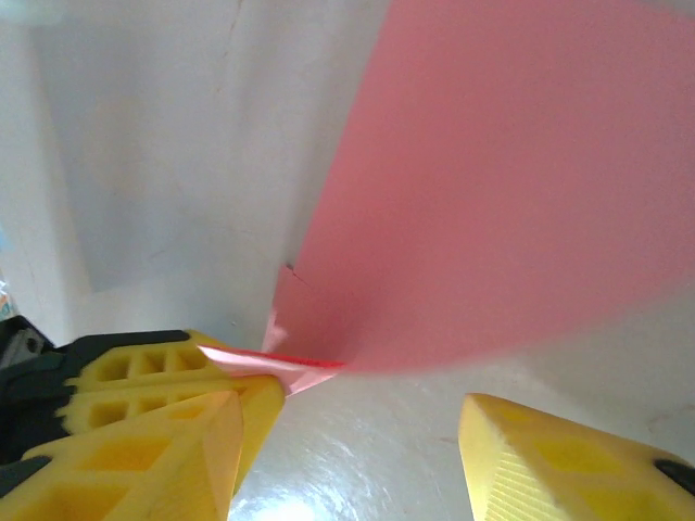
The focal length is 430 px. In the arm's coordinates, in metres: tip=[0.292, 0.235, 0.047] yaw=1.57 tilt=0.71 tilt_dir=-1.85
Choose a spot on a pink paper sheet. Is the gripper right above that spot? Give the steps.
Pink paper sheet: at (507, 201)
Going straight down, the gripper lands at: (429, 354)
Gap right in the picture ~ 0.017 m
Gap up in the picture ~ 0.045 m
Picture right, in the arm's axes = (cos(yaw), sin(yaw)) = (cos(1.57), sin(1.57)) = (0.001, 1.000)
Picture up, in the arm's axes = (-sin(yaw), cos(yaw)) = (-1.000, 0.001)
Move = gap right * picture right + gap up * picture up = 0.017 * (0.001, 1.000) + 0.045 * (-1.000, 0.001) = (-0.045, 0.017) m
Goal = tip + move = (0.292, 0.235) + (-0.045, 0.017) = (0.247, 0.252) m
Distance to move = sqrt((-0.045)**2 + 0.017**2) = 0.048 m
Lined up (within 0.02 m)? 0.048 >= 0.02, so no
